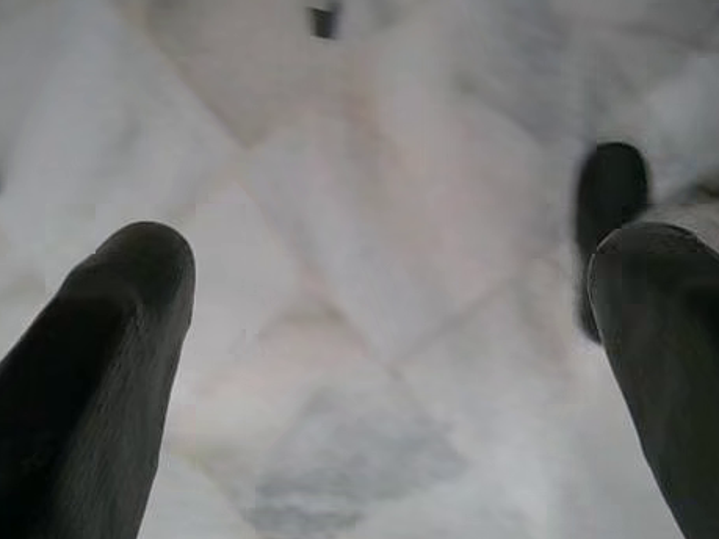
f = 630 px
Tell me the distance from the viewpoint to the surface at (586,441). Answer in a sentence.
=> The picture puts the surface at (586,441) at a depth of 24.1 in.
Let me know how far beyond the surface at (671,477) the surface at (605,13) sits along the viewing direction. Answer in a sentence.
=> The front-to-back separation from the surface at (671,477) back to the surface at (605,13) is 18.3 in.
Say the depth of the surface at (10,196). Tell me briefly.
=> The depth of the surface at (10,196) is 27.0 in.
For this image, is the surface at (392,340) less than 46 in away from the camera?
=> Yep.
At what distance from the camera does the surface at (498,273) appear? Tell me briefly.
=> The camera depth at the surface at (498,273) is 23.6 in.
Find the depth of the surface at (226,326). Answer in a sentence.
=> The camera sees the surface at (226,326) at a depth of 25.7 in.
